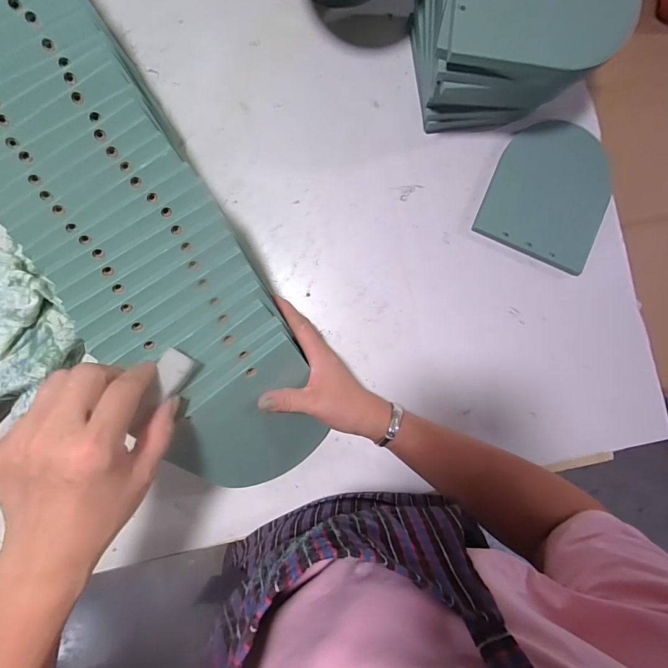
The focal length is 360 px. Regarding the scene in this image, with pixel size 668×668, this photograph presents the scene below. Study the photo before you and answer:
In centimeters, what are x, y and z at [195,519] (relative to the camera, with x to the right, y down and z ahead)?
(-16.7, 22.4, 42.9)

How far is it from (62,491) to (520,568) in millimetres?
293

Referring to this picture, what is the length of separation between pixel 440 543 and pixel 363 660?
0.081 m

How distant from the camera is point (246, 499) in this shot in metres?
0.430

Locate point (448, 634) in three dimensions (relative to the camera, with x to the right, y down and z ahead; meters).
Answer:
(0.063, 0.164, 0.194)

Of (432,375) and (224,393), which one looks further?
(432,375)

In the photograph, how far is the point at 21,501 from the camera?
206 millimetres

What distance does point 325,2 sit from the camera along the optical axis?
17.85 inches

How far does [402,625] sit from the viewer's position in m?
0.205

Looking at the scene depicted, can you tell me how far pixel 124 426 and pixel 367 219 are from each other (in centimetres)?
35.3

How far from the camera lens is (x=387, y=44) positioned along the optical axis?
46.0cm

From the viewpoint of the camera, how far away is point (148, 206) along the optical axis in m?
0.301

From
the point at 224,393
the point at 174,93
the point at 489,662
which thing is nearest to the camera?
the point at 489,662

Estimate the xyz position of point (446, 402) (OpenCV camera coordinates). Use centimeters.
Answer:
(14.2, 8.7, 44.9)

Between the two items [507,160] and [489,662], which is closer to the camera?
[489,662]

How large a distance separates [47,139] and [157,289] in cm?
15.3

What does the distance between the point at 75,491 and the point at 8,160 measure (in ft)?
0.894

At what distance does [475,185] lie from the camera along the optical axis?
0.465m

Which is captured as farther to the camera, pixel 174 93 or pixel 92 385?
pixel 174 93

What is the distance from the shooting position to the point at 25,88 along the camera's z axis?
11.56 inches

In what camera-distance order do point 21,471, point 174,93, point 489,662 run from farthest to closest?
point 174,93, point 21,471, point 489,662

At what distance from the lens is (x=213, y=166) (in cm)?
44.2

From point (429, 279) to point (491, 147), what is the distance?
197 millimetres
